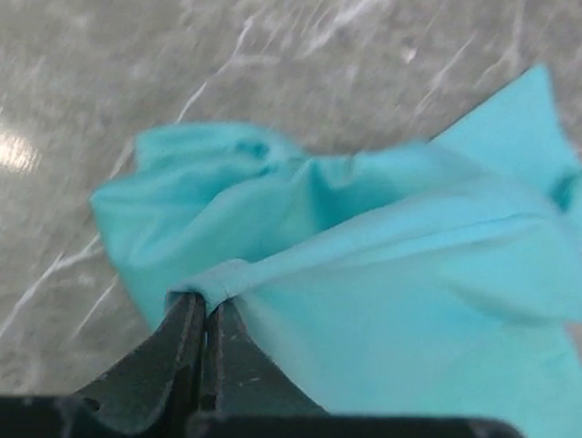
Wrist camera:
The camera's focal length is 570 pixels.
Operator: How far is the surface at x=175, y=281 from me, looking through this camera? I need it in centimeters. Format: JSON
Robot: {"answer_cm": 28.2}
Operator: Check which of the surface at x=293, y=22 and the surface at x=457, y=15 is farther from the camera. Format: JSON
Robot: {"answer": "surface at x=457, y=15"}
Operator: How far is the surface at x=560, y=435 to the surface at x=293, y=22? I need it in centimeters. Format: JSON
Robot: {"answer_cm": 29.7}
